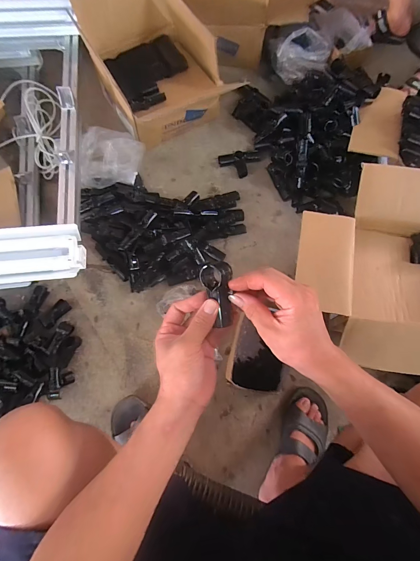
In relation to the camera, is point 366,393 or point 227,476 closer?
point 366,393

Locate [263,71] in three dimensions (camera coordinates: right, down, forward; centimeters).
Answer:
(20.5, -80.2, 111.5)

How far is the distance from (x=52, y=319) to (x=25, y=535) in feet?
1.71

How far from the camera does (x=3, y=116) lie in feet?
3.17

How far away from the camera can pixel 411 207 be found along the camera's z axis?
773 mm

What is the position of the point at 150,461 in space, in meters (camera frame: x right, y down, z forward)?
(-0.064, 0.195, 0.313)

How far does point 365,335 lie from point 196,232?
0.49 m

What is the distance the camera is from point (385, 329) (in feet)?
2.18

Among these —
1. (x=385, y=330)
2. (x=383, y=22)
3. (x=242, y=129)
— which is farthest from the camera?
(x=383, y=22)

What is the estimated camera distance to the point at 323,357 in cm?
32.1

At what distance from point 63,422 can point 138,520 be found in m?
0.15

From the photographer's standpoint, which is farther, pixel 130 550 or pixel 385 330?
pixel 385 330

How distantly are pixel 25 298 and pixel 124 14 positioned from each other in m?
0.91

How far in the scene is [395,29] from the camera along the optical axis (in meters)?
1.20

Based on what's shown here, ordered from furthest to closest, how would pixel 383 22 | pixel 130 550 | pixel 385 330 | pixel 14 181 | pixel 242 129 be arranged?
pixel 383 22 > pixel 242 129 > pixel 14 181 > pixel 385 330 > pixel 130 550

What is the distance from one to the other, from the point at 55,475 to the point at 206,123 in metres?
1.06

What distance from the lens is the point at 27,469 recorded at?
326mm

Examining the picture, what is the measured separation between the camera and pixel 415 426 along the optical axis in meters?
0.30

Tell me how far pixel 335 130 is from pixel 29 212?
0.95 meters

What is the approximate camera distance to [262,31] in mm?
1025

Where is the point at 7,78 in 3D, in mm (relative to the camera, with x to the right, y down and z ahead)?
(-719, -715, 1026)

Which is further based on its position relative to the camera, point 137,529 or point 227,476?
point 227,476

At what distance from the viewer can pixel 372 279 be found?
756mm
